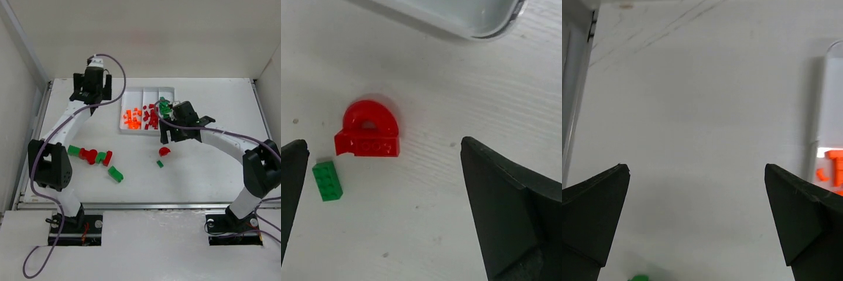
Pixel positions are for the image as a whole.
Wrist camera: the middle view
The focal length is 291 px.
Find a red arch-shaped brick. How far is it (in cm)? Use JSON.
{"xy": [368, 128], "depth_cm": 22.1}
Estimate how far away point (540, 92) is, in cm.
19.8
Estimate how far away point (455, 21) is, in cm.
19.1
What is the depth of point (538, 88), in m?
0.197
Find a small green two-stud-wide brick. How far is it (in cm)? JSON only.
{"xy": [328, 181], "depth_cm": 23.8}
